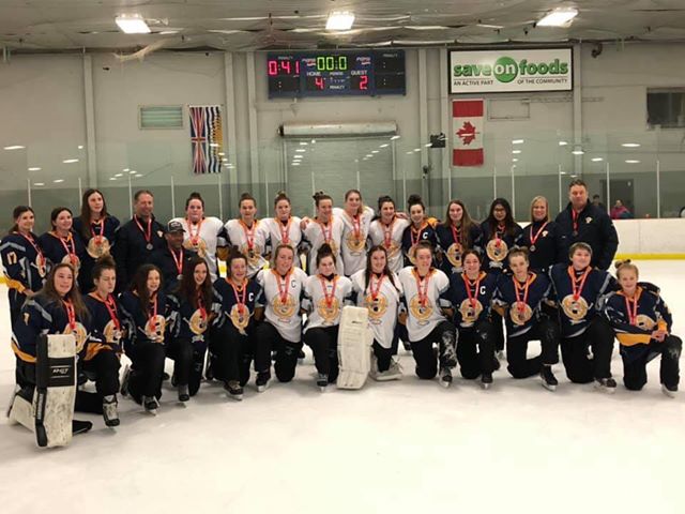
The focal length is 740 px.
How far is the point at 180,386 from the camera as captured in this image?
13.6ft

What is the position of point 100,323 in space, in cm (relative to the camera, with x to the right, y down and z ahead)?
(-124, 34, 378)

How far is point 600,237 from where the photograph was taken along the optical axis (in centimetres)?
506

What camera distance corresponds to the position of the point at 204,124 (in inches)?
530

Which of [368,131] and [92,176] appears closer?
[92,176]

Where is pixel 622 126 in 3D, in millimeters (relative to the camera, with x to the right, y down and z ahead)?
(5277, -2452, 13969)

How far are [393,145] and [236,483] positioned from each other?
9.24 metres

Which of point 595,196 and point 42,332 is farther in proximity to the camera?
point 595,196

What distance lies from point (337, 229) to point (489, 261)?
1.10 m

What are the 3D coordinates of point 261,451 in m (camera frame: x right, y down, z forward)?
(-0.36, 0.86, 3.28)

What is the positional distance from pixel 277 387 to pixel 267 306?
19.4 inches

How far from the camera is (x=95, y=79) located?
1349cm

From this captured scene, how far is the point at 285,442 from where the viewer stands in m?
3.39

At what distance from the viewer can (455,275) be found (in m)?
4.57

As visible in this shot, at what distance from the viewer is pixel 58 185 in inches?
424

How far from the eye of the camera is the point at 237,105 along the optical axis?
533 inches

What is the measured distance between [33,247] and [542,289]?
2999 mm

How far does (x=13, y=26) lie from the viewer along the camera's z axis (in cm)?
1165

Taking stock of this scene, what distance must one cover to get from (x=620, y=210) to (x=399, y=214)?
7.10 m

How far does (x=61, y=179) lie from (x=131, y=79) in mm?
3426

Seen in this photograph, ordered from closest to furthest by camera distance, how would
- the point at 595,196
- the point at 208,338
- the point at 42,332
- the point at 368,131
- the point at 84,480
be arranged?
1. the point at 84,480
2. the point at 42,332
3. the point at 208,338
4. the point at 595,196
5. the point at 368,131

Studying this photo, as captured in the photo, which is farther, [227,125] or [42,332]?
[227,125]

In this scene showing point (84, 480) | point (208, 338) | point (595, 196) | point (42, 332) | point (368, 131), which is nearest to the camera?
point (84, 480)
